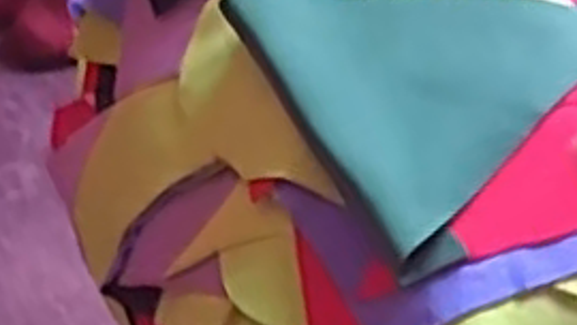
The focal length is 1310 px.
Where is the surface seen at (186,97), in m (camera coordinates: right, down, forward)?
(-0.045, -0.029, 0.584)

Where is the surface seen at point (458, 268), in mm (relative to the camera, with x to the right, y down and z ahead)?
(63, 39, 494)

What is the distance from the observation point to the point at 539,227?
1.640 feet

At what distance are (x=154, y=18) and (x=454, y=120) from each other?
0.171 m

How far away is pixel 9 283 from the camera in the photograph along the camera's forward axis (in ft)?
3.524

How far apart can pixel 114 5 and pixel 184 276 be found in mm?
161

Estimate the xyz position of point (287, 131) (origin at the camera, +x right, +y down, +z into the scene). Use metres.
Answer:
(0.000, -0.013, 0.533)

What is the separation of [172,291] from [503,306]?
0.146 metres

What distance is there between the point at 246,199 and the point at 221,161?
0.98 inches

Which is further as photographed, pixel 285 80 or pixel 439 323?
pixel 285 80

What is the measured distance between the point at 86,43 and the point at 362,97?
0.600 ft

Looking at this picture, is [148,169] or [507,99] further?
[148,169]

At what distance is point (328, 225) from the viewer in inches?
20.25

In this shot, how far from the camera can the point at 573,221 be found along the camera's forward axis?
1.643 feet

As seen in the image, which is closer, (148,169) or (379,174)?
(379,174)

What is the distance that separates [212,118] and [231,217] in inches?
1.91

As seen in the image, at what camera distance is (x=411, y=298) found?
0.494 meters

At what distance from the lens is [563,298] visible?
1.612 feet

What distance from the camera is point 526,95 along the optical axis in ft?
1.743

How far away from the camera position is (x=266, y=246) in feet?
1.725

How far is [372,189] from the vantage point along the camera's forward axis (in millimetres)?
502
